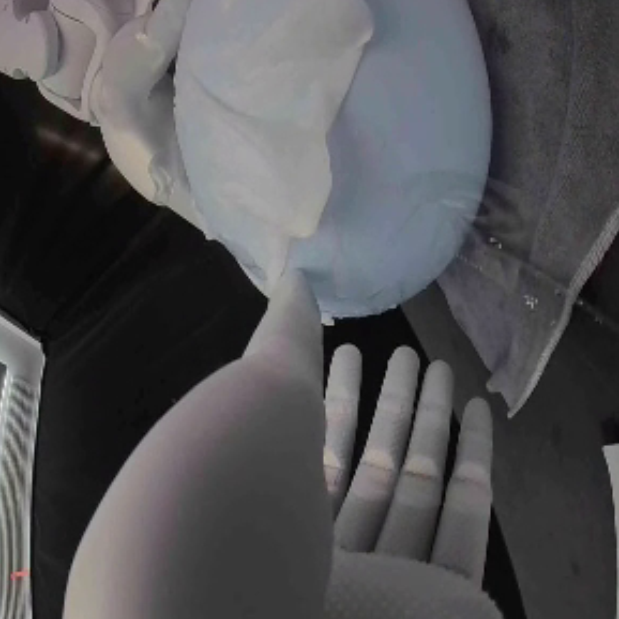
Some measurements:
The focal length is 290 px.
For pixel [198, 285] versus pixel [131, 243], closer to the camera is pixel [198, 285].
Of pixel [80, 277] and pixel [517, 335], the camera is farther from pixel [80, 277].
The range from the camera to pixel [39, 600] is 62.0 cm.
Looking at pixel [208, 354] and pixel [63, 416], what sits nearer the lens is pixel [208, 354].
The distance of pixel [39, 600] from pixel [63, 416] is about 73.4 cm.
